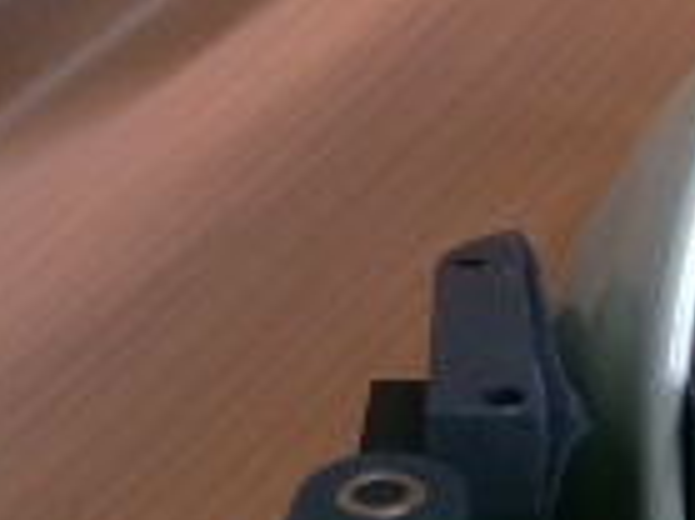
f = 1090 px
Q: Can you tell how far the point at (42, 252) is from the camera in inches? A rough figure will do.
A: 6
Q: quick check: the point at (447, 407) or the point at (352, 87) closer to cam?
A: point at (447, 407)
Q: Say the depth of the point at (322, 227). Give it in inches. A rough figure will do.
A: 7
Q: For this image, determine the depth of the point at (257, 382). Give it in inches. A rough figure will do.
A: 6
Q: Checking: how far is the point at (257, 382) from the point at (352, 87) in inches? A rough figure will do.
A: 2
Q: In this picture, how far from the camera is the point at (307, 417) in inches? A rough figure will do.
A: 6
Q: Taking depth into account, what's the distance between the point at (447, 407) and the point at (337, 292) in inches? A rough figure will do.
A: 4
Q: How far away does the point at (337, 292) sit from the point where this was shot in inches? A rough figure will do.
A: 7
